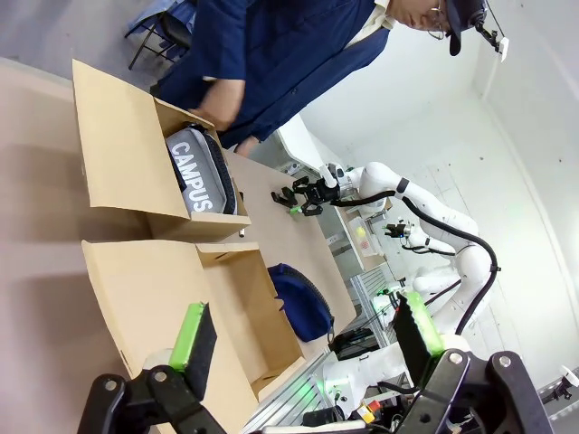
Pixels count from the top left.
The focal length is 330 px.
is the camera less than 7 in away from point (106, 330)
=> nope
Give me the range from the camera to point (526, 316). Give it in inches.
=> 106.2
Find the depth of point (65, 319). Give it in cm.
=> 30.7
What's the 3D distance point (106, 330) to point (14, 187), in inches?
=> 8.5
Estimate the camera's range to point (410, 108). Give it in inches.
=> 130.3
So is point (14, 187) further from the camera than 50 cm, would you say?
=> nope
